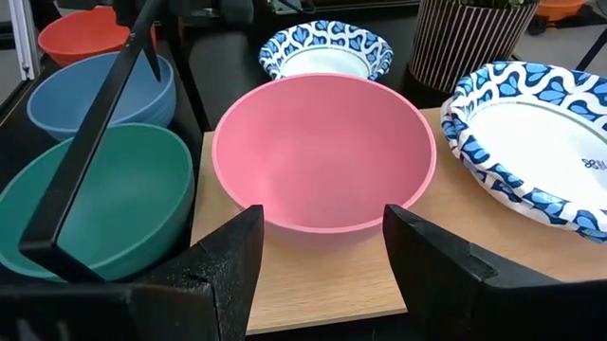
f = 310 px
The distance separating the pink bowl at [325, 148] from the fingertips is 6.6 inches.
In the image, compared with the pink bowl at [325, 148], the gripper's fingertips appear lower.
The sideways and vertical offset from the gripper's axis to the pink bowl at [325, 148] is 0.5 inches right and 0.8 inches down.
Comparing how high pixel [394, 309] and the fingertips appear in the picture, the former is lower.
